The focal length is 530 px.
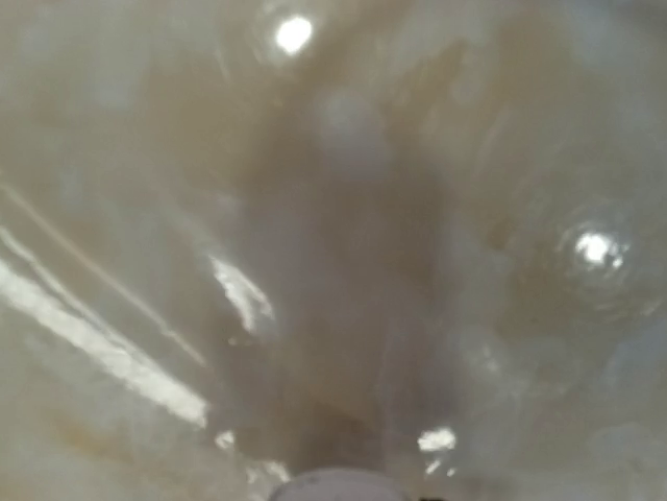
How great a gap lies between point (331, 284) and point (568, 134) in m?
0.052

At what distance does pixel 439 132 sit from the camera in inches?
3.62

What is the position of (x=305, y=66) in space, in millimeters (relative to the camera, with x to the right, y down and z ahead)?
(-4, -32, 89)

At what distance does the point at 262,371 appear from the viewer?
100 millimetres

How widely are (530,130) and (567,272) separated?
28 millimetres

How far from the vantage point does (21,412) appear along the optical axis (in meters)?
0.101

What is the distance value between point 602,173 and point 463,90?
0.032m

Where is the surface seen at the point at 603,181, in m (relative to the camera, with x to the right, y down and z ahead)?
(0.053, -0.013, 0.094)

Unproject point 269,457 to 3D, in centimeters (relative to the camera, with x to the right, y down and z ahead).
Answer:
(-1.2, 4.2, 10.4)

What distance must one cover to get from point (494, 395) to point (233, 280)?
0.184 ft

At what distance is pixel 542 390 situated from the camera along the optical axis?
0.336 ft

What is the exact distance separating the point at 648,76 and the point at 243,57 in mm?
77

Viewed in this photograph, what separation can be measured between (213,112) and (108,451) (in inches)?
2.84

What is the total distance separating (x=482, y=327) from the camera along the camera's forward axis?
0.099 m

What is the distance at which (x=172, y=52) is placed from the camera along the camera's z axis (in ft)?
0.289

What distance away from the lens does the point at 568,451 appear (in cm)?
10.6

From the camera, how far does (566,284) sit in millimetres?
98

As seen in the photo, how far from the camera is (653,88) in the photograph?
91mm
